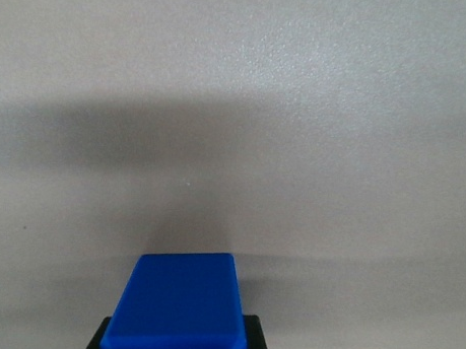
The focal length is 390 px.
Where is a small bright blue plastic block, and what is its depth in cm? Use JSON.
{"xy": [174, 345], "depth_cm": 11.9}
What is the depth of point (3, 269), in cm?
19.1
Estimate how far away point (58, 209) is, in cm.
18.4
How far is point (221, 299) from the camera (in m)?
0.143
